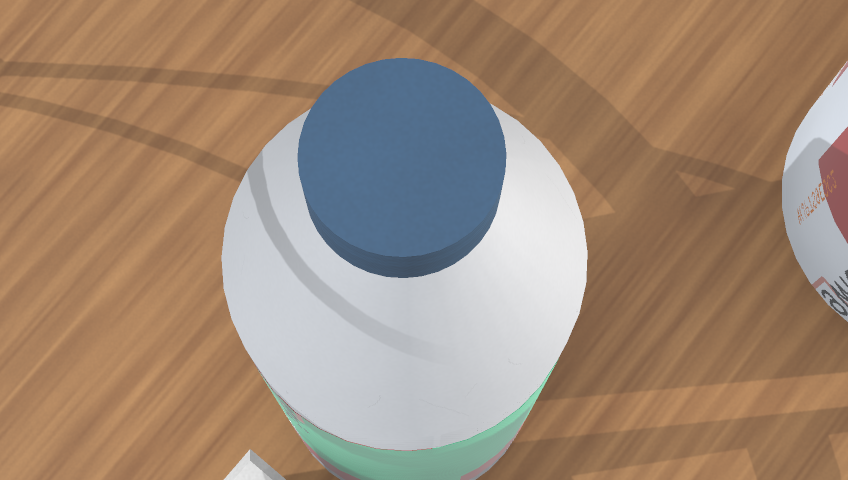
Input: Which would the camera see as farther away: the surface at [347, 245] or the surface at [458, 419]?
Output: the surface at [458, 419]
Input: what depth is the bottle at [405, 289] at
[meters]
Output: 0.227 metres
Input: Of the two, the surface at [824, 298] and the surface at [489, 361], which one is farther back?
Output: the surface at [824, 298]
